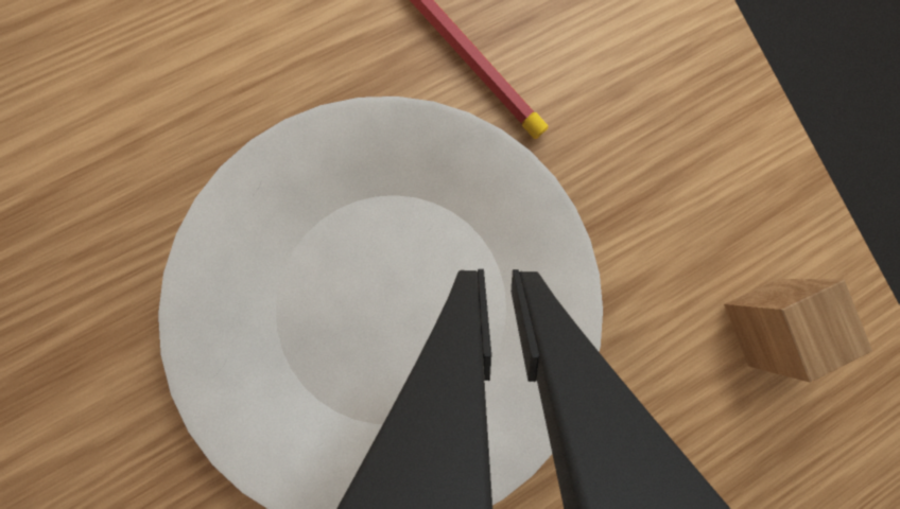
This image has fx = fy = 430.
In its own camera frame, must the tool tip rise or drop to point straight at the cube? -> down
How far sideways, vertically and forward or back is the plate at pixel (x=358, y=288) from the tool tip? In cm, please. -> 5.7 left / 3.6 down / 5.5 forward
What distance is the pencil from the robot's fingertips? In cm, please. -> 12.1
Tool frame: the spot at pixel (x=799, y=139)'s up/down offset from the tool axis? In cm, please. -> 1.7 up
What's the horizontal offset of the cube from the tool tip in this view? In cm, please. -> 13.7 right
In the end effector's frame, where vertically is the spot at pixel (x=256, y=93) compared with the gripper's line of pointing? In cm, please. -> 4.3 up
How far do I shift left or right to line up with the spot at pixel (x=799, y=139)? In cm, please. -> 17.0 right
